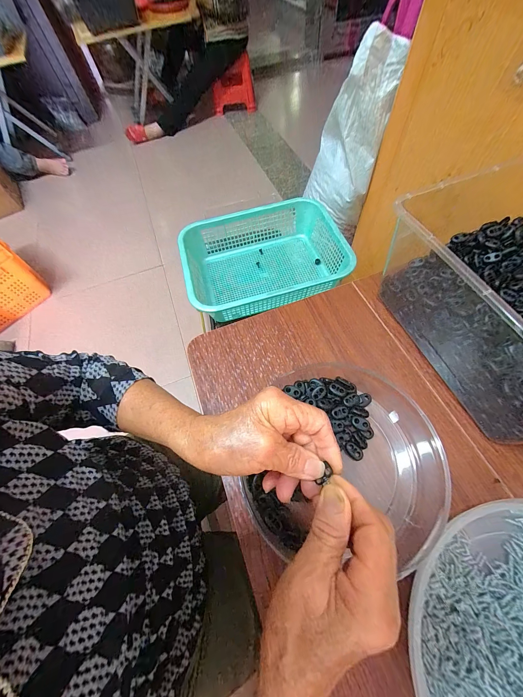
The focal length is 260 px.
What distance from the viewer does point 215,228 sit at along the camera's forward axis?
702mm

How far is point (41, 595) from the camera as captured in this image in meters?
0.168

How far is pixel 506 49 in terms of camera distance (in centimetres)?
40.9

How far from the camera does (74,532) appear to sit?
19.5 centimetres

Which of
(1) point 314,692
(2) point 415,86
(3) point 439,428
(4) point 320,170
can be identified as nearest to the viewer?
(1) point 314,692

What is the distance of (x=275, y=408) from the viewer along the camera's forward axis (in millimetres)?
188

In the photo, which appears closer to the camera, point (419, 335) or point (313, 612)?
point (313, 612)

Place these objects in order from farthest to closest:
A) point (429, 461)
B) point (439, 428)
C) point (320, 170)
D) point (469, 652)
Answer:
point (320, 170)
point (439, 428)
point (429, 461)
point (469, 652)

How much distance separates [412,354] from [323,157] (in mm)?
839

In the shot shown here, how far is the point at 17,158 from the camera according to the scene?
1.782m

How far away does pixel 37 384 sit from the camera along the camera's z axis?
23.2 cm

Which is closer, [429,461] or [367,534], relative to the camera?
[367,534]

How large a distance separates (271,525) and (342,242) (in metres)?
0.617

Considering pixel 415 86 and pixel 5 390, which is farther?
pixel 415 86

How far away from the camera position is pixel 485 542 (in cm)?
24.2

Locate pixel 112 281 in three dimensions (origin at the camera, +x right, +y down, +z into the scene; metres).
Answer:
(-0.724, -0.325, 1.248)

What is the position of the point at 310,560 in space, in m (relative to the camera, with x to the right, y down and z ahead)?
(0.029, 0.127, 0.154)

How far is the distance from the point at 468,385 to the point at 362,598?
0.273 metres

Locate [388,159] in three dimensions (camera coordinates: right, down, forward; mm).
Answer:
(347, -515, 699)

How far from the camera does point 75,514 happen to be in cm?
20.3

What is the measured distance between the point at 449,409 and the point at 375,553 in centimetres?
25.1

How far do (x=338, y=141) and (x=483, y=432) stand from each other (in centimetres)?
87.6

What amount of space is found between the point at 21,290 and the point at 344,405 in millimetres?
1431
